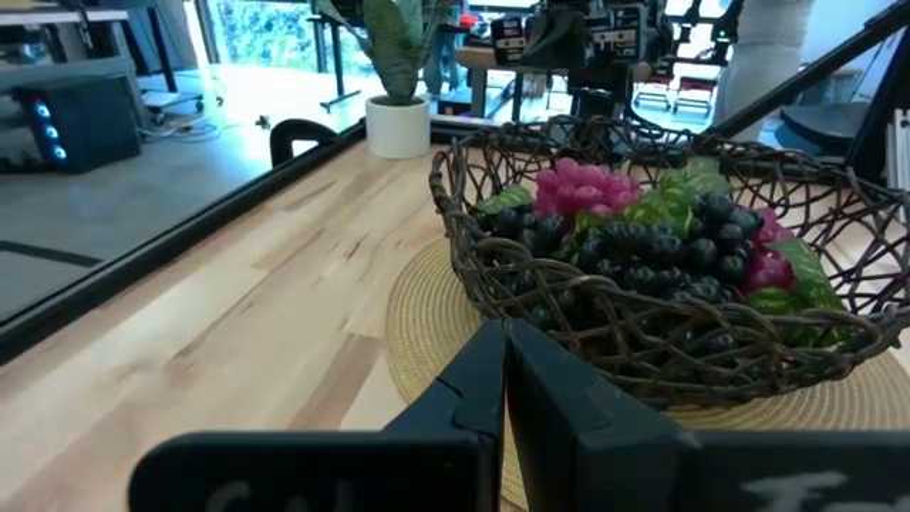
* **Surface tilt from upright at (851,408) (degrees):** 90
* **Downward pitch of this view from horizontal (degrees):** 30
